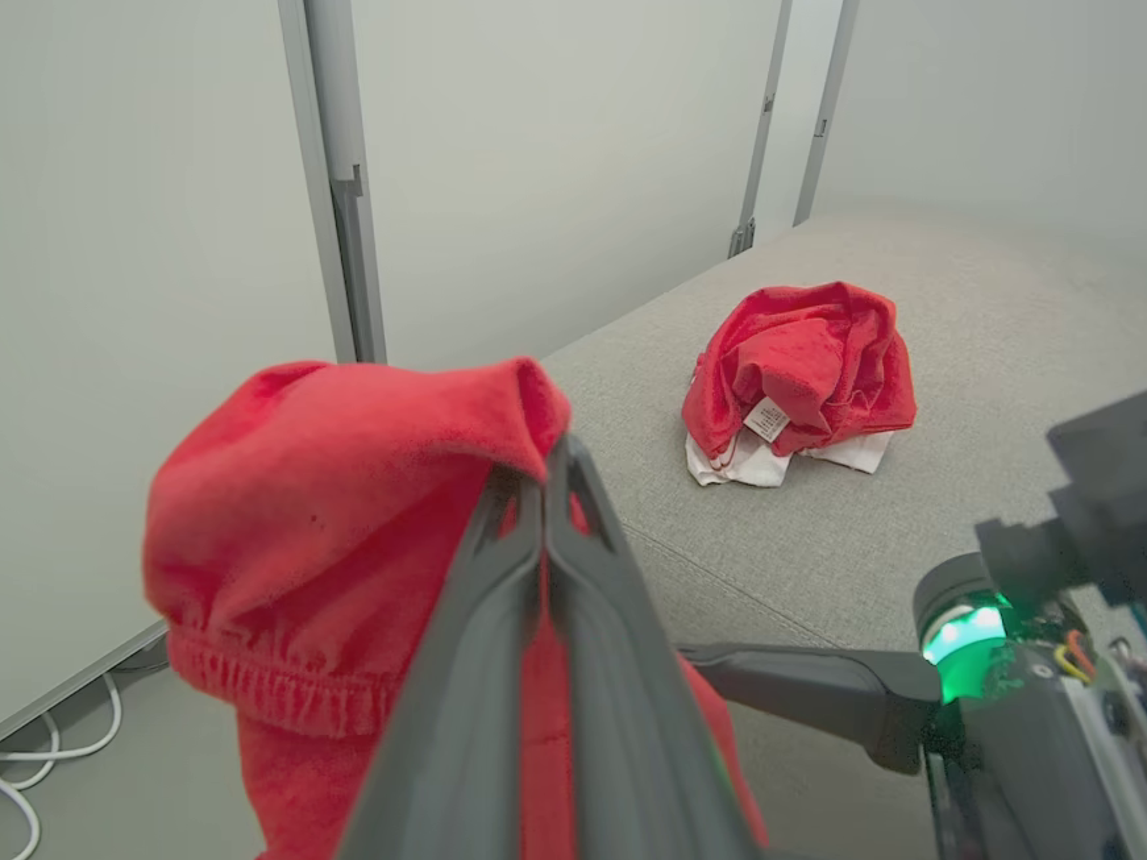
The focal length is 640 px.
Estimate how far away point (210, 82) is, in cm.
54.6
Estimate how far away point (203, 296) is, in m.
0.609
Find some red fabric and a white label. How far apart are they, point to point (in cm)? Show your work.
Red fabric: pixel (806, 348), depth ≈ 43.4 cm
White label: pixel (765, 420), depth ≈ 46.4 cm
Difference in the image plane ≈ 5.3 cm
Depth difference = 46.4 - 43.4 = 3.0 cm
Distance = √(difference in the image plane² + depth difference²) = √(5.3² + 3.0²) = 6.1 cm
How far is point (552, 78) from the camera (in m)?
0.863
